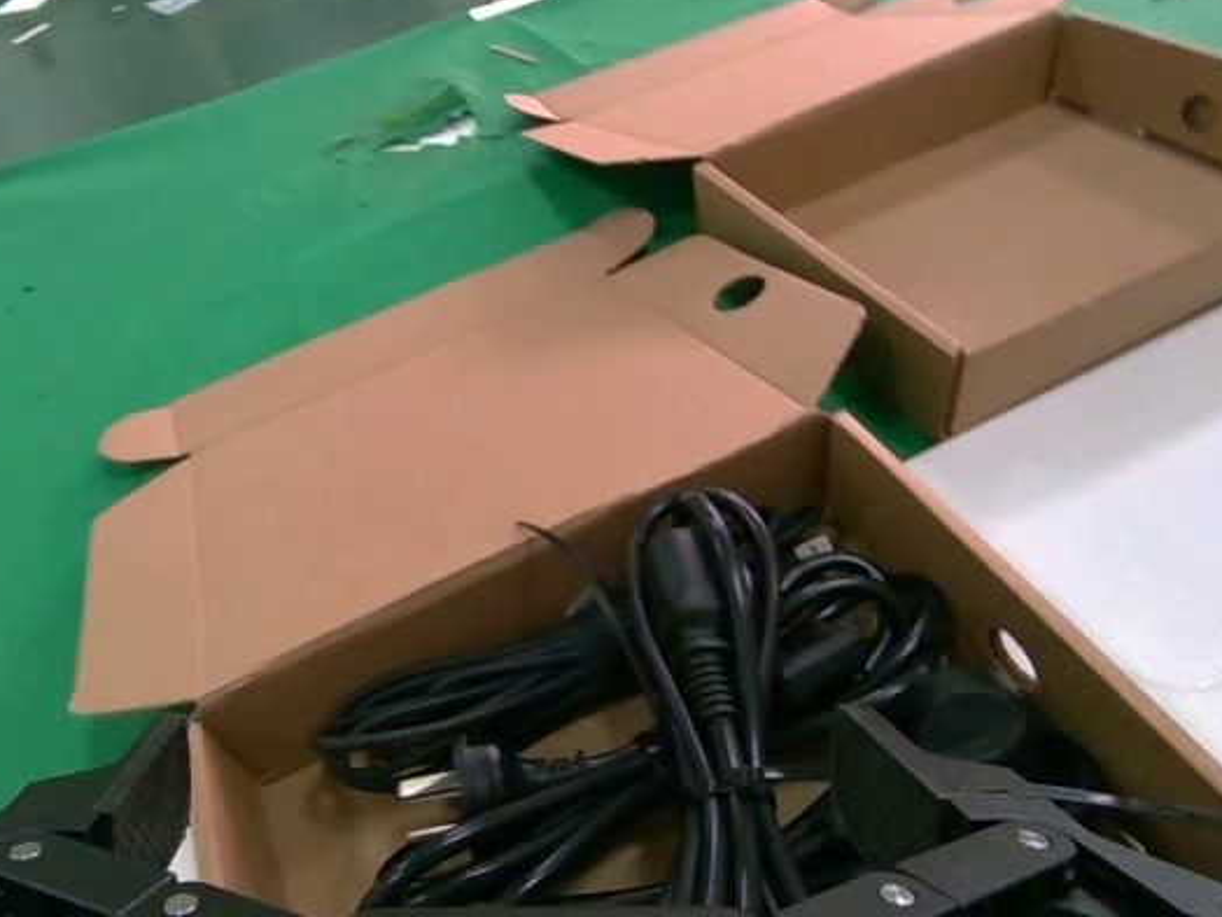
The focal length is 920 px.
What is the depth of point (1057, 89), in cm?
52.9
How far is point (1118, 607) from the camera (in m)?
0.306
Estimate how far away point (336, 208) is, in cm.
60.2
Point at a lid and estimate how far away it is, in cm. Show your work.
Position in the image: (362, 467)
Endpoints: (88, 590), (813, 286)
Size in pixels = sqrt((813 - 88)**2 + (590 - 286)**2) = 786 px
Actual size ~ 32.5 cm
Distance = focal length * actual size / size in pixels = 920 * 32.5 / 786 = 38.0 cm
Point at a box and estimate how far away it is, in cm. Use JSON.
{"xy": [989, 164], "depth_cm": 50.3}
